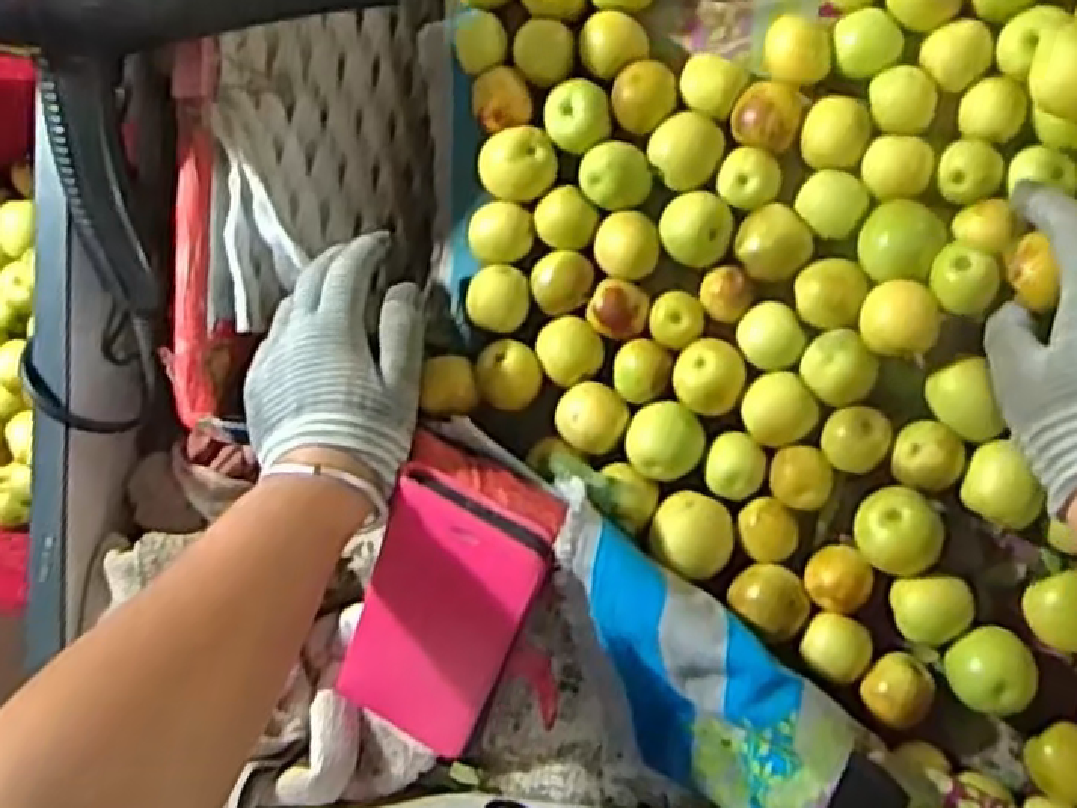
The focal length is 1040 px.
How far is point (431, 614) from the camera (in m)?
0.54
